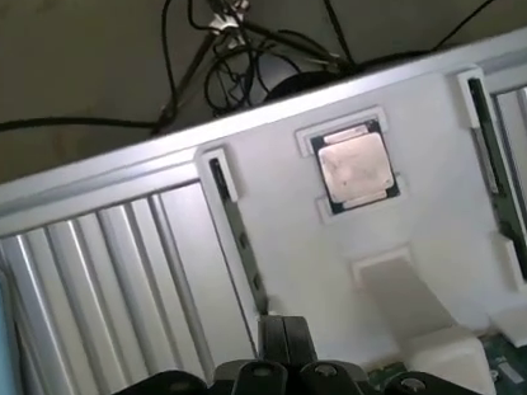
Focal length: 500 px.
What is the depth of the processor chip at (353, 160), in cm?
32.3
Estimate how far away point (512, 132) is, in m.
0.335
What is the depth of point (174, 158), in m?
0.347
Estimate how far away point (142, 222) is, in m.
0.352
